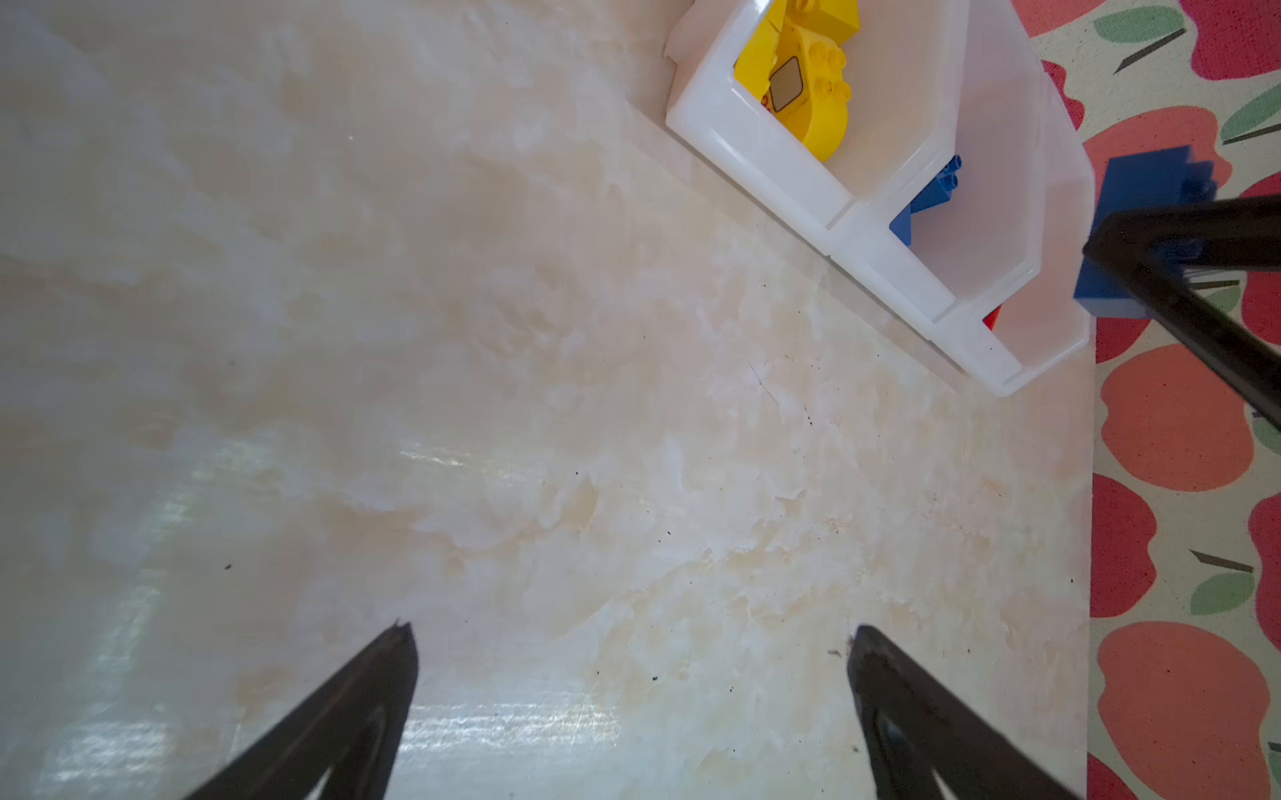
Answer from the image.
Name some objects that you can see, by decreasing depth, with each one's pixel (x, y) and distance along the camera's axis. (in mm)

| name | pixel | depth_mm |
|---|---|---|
| white plastic bin | [987, 275] | 288 |
| yellow toy block | [810, 95] | 227 |
| yellow toy block | [754, 65] | 215 |

